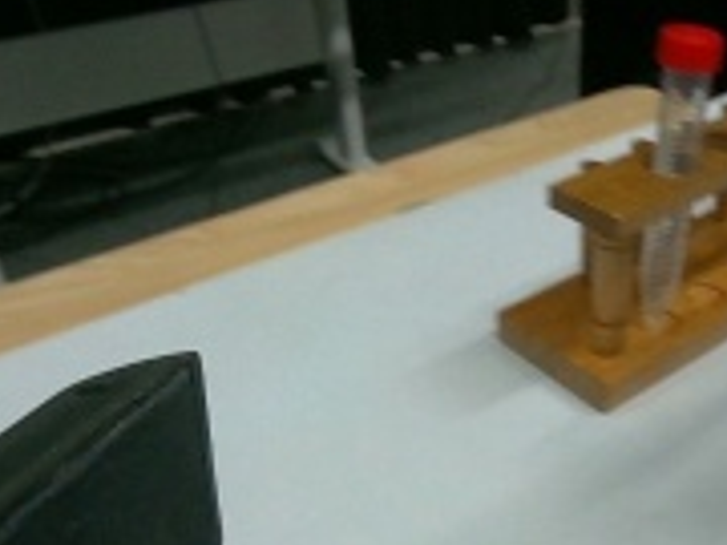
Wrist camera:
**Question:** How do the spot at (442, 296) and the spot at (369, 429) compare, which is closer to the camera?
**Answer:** spot at (369, 429)

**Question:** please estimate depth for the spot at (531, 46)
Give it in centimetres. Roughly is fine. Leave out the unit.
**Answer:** 264

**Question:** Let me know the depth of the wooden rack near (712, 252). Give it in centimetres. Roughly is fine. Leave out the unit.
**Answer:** 39

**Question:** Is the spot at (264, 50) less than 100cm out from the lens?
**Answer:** no

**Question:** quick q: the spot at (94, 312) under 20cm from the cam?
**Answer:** no

